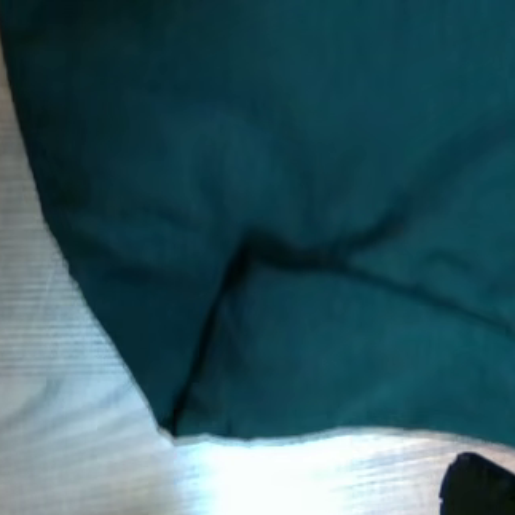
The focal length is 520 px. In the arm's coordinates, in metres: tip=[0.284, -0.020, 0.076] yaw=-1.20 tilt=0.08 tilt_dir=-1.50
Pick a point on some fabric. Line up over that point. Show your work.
Fabric: pixel (375, 190)
Where the gripper would land: (179, 274)
Offset right in the image: about 0.061 m
Offset up in the image: about 0.027 m
Image right, in the arm's axes = (cos(yaw), sin(yaw)) = (cos(-1.20), sin(-1.20)) = (0.362, -0.932)
Image up, in the arm's axes = (-sin(yaw), cos(yaw)) = (0.932, 0.362)
Move = offset right * image right + offset up * image up = 0.061 * (0.362, -0.932) + 0.027 * (0.932, 0.362) = (0.047, -0.047) m
Target = tip + move = (0.284, -0.020) + (0.047, -0.047) = (0.331, -0.067) m
Length of the move = sqrt(0.047^2 + (-0.047)^2) = 0.066 m
Lined up before the move (within 0.02 m)? 0.066 >= 0.02, so no
